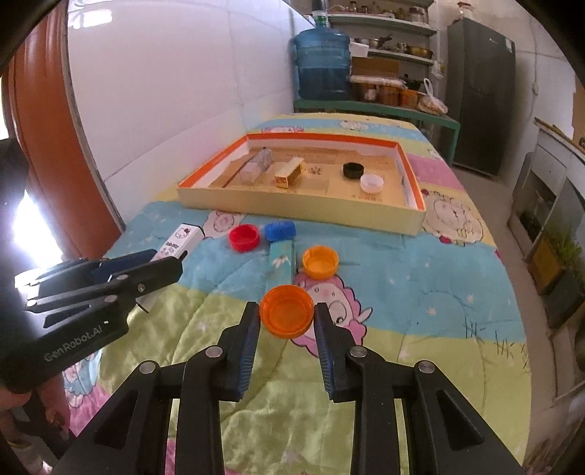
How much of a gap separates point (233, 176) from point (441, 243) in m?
0.31

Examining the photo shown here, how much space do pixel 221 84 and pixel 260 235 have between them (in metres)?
0.44

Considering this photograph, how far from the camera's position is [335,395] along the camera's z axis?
6.2cm

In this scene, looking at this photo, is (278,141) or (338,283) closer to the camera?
(338,283)

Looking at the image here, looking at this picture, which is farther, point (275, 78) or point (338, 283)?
point (275, 78)

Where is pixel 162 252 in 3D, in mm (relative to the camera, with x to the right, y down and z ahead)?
(-98, 2, 157)

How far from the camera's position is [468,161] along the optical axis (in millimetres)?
1432

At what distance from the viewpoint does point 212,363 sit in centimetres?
6.8

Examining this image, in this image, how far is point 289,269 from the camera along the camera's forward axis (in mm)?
185

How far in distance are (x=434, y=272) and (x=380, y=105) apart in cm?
96.0

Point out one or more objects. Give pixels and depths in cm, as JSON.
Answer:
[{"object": "tray", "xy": [293, 205], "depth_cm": 23.5}, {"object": "orange cap", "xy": [287, 316], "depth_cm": 12.1}, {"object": "red cap", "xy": [244, 238], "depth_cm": 23.1}, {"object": "bench quilt", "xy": [421, 292], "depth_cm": 16.7}]

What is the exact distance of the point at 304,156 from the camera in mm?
369

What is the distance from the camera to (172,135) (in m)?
0.34

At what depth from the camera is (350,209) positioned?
217 millimetres

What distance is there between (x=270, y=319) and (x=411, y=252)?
6.25 inches

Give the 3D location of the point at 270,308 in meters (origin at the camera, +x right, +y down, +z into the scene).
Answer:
(-0.010, 0.033, 0.124)

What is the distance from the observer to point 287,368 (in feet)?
0.45

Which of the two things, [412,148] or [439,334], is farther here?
[412,148]
